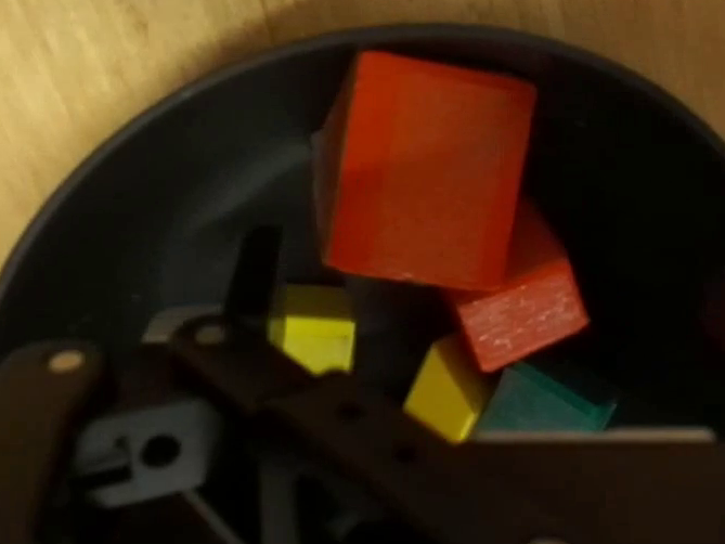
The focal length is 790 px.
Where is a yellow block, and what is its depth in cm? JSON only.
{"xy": [450, 391], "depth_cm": 20.6}
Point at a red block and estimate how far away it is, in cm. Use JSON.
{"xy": [426, 131], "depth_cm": 16.5}
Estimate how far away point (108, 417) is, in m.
0.107
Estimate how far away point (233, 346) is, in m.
0.112
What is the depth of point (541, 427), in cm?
20.0
